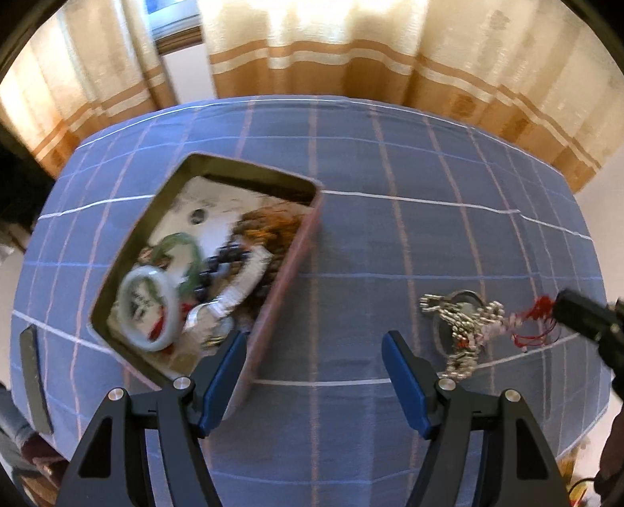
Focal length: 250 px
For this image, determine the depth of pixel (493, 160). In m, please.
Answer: 0.299 metres.
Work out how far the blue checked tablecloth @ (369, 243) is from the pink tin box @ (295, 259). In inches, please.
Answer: 3.2 inches.
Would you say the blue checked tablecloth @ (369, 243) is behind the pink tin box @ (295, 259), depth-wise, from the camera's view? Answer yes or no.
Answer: Yes.
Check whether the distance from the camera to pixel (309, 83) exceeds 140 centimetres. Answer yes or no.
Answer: No.
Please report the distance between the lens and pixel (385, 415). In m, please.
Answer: 0.161 metres.
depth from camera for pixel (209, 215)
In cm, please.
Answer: 23.4 centimetres.
